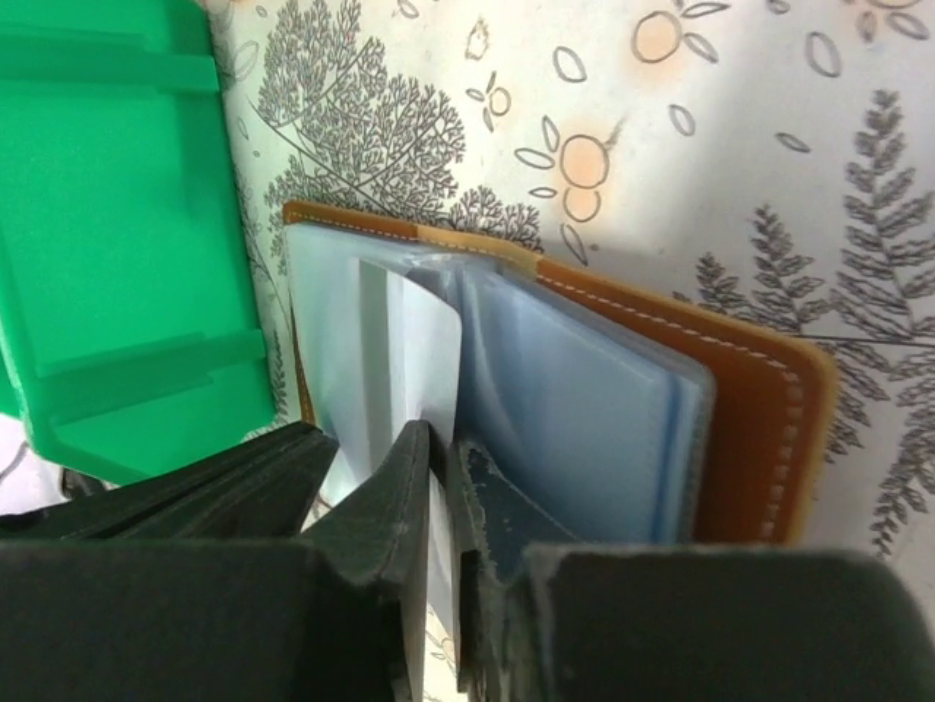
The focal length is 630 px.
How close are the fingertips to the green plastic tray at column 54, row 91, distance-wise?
Approximately 14.4 centimetres.
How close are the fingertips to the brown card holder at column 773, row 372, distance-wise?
Approximately 7.7 centimetres.
